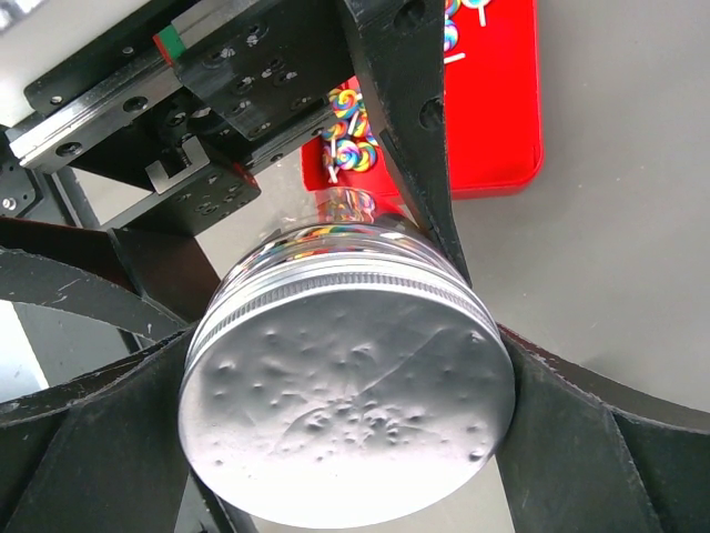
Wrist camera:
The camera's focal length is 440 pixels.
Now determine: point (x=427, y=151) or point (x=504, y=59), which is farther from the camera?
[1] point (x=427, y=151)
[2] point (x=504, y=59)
[2]
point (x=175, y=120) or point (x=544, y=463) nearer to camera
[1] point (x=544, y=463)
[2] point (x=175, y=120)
[1]
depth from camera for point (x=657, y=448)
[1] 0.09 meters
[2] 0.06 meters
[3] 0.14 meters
[2]
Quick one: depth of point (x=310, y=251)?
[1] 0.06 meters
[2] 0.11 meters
[2]
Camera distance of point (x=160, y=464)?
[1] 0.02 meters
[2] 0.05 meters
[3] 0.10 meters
[3]
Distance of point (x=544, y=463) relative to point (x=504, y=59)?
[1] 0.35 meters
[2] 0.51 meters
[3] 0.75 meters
[1]
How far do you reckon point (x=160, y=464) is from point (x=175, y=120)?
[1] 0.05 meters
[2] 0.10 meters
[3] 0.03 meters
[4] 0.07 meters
[2]
